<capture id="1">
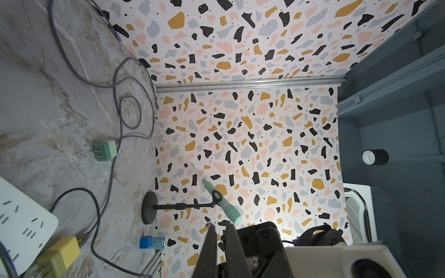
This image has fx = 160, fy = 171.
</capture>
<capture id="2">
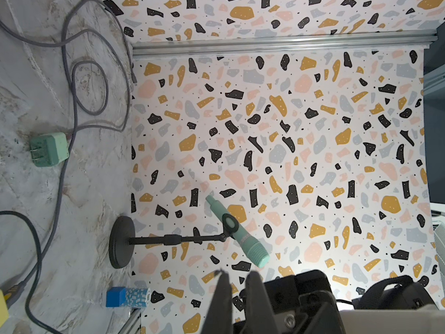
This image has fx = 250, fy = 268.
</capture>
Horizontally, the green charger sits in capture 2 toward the left.
